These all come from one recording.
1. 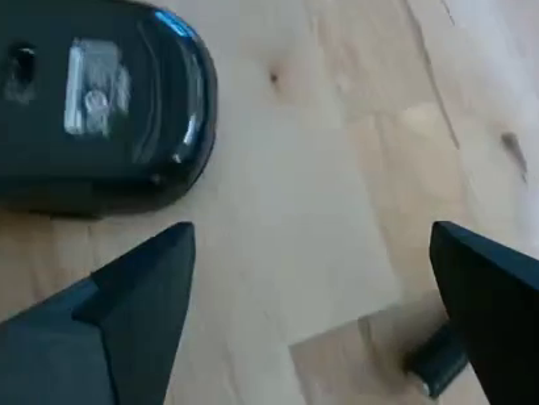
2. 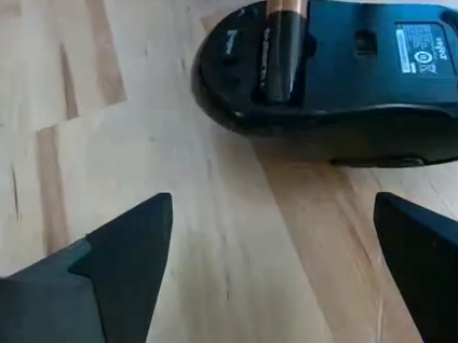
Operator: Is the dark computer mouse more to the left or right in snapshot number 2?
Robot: Right.
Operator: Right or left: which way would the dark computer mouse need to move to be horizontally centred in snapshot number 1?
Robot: Right.
